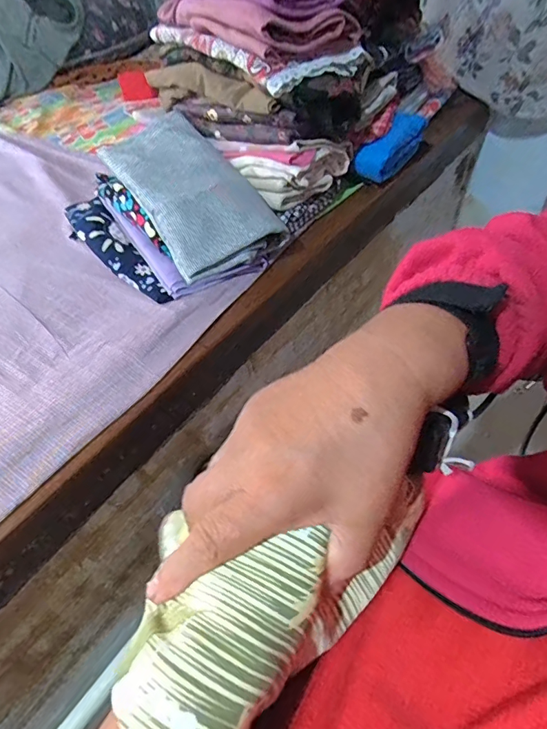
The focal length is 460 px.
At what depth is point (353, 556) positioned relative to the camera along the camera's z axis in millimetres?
224

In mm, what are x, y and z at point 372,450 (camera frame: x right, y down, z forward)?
(46, 40, 211)

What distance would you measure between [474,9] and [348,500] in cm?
153.4

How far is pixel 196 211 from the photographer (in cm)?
60.5

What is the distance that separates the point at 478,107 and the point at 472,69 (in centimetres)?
12.7

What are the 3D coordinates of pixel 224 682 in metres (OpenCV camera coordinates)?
(-0.020, 0.134, 0.191)

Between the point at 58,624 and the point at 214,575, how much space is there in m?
0.557

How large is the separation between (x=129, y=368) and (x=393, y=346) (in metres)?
0.376

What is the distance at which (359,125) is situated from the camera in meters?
0.753

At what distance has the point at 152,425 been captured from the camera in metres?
0.560

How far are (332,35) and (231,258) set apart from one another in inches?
13.83

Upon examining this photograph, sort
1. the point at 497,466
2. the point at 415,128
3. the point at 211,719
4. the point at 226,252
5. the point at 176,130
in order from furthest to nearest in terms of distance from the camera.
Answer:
the point at 415,128
the point at 176,130
the point at 226,252
the point at 497,466
the point at 211,719

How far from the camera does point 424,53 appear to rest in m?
0.977

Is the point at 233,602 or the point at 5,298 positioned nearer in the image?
the point at 233,602

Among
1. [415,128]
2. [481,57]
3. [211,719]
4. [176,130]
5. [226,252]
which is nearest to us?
[211,719]

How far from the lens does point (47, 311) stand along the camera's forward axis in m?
0.607

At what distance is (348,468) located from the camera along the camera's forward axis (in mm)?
210

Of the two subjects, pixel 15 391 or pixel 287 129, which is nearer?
pixel 15 391

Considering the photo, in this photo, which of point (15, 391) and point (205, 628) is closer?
point (205, 628)

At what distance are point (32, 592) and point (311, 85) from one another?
0.755 meters

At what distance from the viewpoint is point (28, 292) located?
2.090 feet

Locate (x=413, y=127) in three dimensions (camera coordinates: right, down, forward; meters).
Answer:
(0.260, -0.440, 0.847)

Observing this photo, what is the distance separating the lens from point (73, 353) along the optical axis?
0.549 meters
